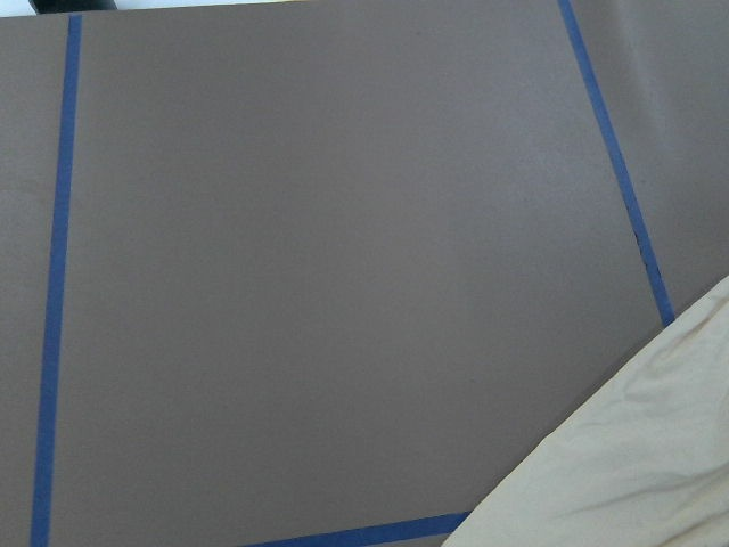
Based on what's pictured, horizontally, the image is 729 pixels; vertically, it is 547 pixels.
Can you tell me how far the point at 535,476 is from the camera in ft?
1.03

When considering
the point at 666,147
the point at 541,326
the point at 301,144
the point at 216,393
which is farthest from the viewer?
the point at 666,147

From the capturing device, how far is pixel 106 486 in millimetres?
299

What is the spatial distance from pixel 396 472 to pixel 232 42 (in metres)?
0.33

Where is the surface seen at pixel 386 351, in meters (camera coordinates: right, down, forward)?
(0.014, 0.048, 0.337)

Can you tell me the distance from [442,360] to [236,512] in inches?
5.93

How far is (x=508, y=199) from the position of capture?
1.249 feet

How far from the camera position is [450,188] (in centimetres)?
38.0

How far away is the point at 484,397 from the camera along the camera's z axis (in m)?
0.33

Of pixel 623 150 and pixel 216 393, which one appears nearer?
pixel 216 393

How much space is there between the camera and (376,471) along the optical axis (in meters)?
0.31

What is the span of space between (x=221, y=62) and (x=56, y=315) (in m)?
0.22

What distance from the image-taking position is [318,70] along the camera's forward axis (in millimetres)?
406

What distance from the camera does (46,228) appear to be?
347 mm

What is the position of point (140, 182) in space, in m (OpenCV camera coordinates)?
(-0.154, -0.064, 0.363)

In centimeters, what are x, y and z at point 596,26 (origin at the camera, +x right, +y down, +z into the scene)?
(19.4, -20.9, 44.3)

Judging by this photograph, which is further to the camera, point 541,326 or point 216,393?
point 541,326

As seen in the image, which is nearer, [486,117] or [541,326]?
[541,326]

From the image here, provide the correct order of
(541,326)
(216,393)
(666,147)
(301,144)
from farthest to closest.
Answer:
(666,147)
(301,144)
(541,326)
(216,393)

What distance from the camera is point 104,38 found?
401 mm

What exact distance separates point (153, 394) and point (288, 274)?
0.11m

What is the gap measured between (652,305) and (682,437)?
0.09 meters

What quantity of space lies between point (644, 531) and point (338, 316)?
0.727ft
